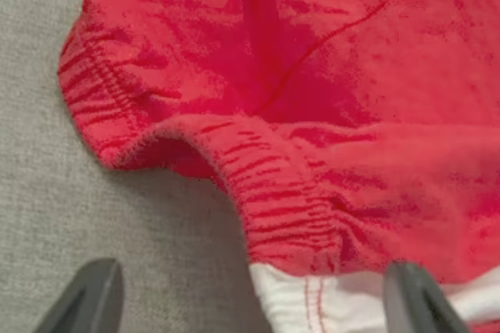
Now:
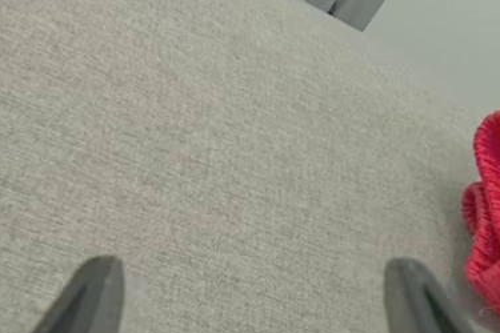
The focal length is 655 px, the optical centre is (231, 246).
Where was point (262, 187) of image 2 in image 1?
hidden
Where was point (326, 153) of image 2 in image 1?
out of view
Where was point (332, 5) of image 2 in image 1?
out of view
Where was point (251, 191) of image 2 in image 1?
hidden
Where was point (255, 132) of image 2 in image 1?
out of view
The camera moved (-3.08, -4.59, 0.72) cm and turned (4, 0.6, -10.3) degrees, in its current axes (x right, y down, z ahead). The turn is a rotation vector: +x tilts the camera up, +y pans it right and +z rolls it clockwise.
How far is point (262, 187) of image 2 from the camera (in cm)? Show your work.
In image 1: hidden, so can't triangulate
Depth ≈ 23.3 cm
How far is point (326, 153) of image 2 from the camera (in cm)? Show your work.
In image 1: out of view, so can't triangulate
Depth ≈ 26.8 cm
